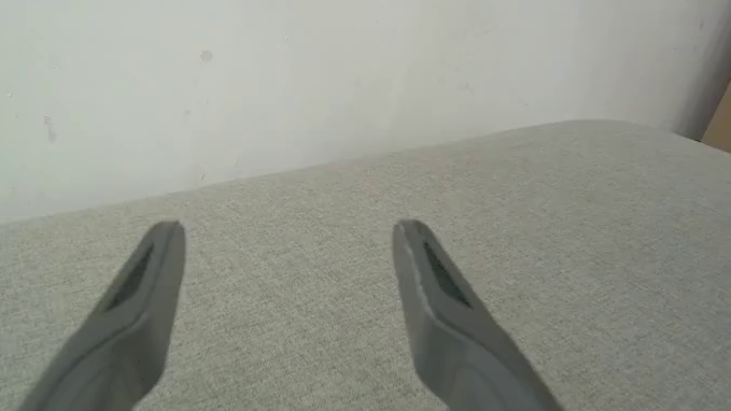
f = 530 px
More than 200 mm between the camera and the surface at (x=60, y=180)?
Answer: Yes
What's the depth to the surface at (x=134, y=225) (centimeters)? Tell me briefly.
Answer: In this image, the depth of the surface at (x=134, y=225) is roughly 27 cm.
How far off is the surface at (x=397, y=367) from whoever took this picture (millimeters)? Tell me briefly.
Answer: The range from the camera to the surface at (x=397, y=367) is 195 mm.
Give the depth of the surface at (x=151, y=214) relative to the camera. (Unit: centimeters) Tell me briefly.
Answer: The surface at (x=151, y=214) sits 28 cm from the camera.
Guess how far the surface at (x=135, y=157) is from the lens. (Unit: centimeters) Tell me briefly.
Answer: From the viewpoint of this photo, the surface at (x=135, y=157) is 41 cm away.
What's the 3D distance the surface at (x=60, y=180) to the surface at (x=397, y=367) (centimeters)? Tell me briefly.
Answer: The Euclidean distance from the surface at (x=60, y=180) to the surface at (x=397, y=367) measures 32 cm.
